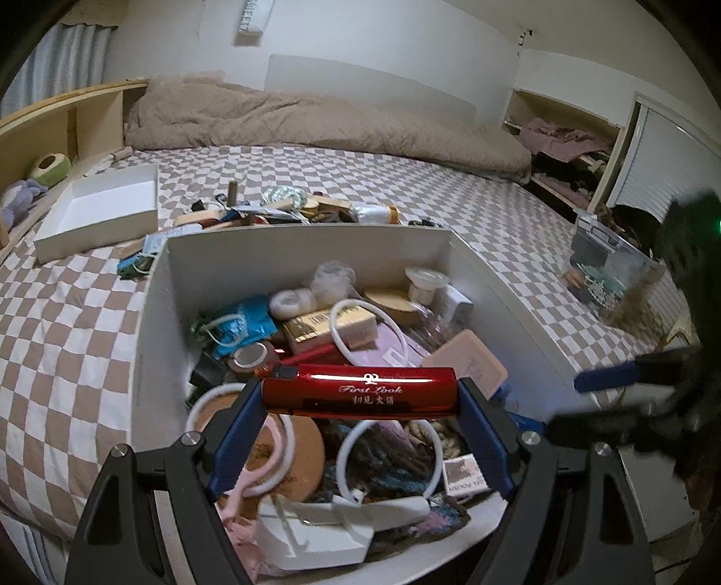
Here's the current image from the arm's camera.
Is the spot at (542,450) at less than 40 mm from the camera? Write 1 for yes and 0 for no.
0
Looking at this photo, would you say the spot at (148,233) is nearer to the camera than the white box at pixel (311,240)? Write 1 for yes and 0 for no.
0
What's the range from the camera to the spot at (545,365)?
209 mm
